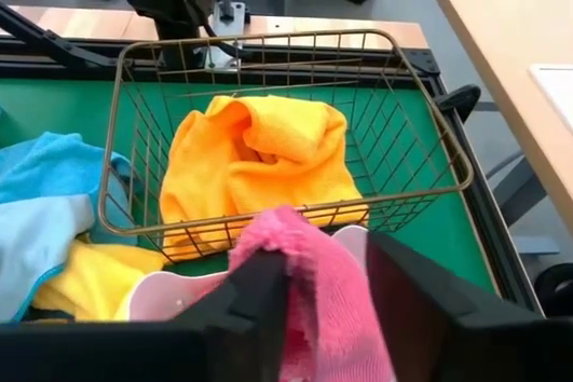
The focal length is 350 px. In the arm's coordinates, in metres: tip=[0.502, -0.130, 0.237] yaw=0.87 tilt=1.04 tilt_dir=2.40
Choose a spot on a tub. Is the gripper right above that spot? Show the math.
Tub: pixel (163, 297)
Spot straight below the gripper: below the image
Offset right in the image ≈ -0.098 m
Offset up in the image ≈ 0.054 m
Image right, in the arm's axes = (cos(yaw), sin(yaw)) = (cos(0.87), sin(0.87)) = (0.645, 0.764)
Image up, in the arm's axes = (-sin(yaw), cos(yaw)) = (-0.764, 0.645)
Move = offset right · image right + offset up · image up = -0.098 · (0.645, 0.764) + 0.054 · (-0.764, 0.645) = (-0.104, -0.040) m
Target = tip + move = (0.502, -0.130) + (-0.104, -0.040) = (0.398, -0.170) m
Distance to move = √((-0.104)² + (-0.040)²) = 0.111 m
Lined up (within 0.02 m)? 0.111 ≥ 0.02, so no
